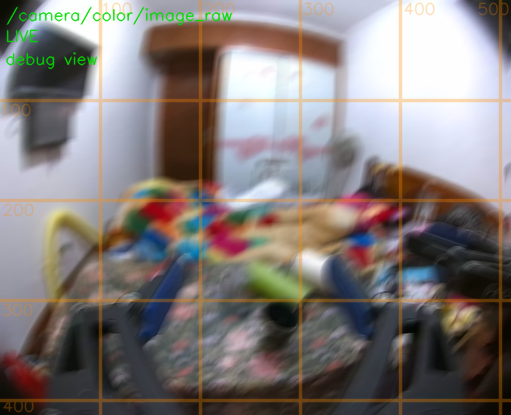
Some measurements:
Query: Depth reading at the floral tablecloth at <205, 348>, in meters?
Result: 0.29 metres
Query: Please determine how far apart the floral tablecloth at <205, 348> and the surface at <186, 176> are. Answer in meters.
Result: 2.78 metres
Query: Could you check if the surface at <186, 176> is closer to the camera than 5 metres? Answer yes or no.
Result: yes
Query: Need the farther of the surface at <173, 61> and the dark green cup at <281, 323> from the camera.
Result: the surface at <173, 61>
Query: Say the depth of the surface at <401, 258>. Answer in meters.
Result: 0.85 metres
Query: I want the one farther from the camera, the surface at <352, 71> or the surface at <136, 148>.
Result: the surface at <136, 148>
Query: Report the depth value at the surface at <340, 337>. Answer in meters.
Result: 0.32 metres
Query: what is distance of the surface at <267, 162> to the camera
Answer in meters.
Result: 2.10 metres
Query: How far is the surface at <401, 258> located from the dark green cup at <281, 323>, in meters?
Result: 0.93 metres
